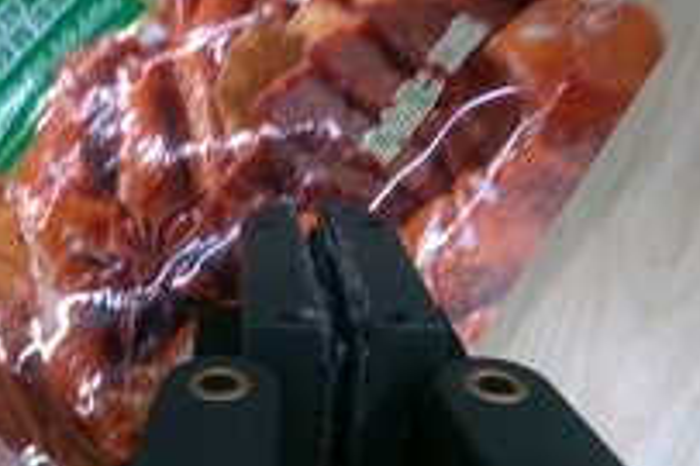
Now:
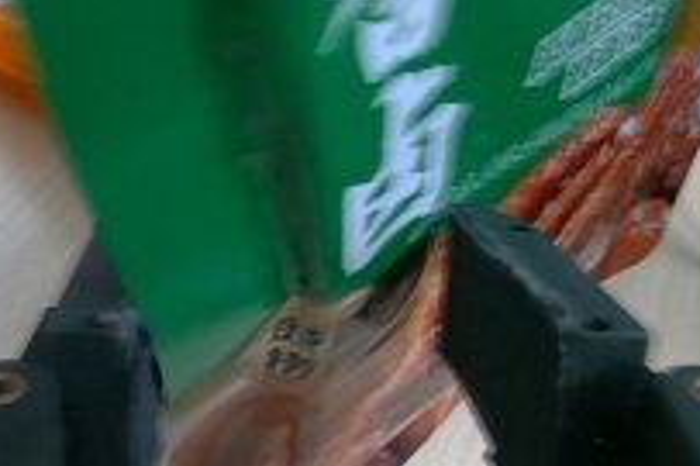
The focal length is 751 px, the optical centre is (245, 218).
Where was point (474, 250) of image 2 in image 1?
on the gripper
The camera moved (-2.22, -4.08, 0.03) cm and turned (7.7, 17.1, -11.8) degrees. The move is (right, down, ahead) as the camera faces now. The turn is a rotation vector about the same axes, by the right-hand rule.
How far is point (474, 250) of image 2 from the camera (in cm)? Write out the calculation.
In image 1: it moves with the camera, so can't triangulate
Depth by eye ≈ 9.1 cm
